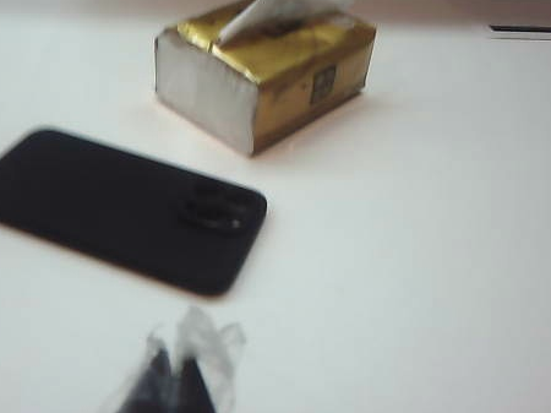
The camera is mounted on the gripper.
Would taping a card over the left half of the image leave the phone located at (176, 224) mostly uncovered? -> no
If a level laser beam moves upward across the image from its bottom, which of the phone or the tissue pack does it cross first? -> the phone
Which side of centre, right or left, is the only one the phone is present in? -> left
